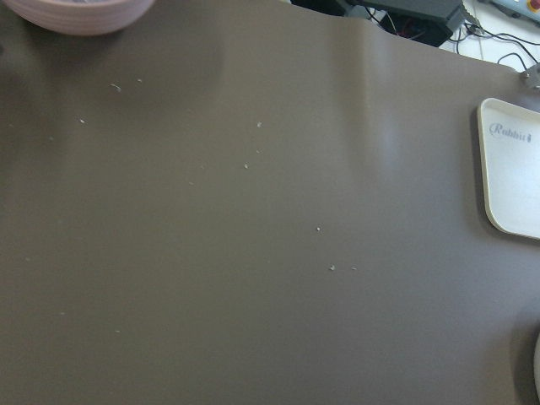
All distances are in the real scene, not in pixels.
d(the spot at (517, 294), the spot at (185, 195)) - 0.463 m
3D dist the spot at (315, 35) to the spot at (358, 47) - 0.066 m
the spot at (255, 272) range from camera - 0.422 m
the spot at (94, 50) distance to camera - 0.437 m
measured depth of the spot at (468, 363) - 0.477 m
